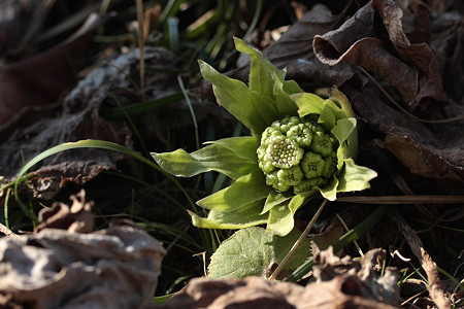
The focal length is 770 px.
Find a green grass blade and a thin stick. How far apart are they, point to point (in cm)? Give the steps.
Green grass blade: at (97, 145), depth: about 30.1 cm
Thin stick: at (298, 241), depth: about 29.1 cm
Difference across the image: about 8.6 cm
Depth difference = 30.1 - 29.1 = 1.0 cm
Total distance = sqrt(difference across the image^2 + depth difference^2) = sqrt(8.6^2 + 1.0^2) = 8.7 cm
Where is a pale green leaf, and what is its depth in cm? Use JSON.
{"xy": [205, 162], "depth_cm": 30.4}
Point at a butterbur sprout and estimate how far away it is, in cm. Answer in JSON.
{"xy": [273, 149], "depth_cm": 29.2}
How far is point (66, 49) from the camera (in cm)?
43.4
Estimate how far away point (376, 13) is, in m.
0.308
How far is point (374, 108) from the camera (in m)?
0.312
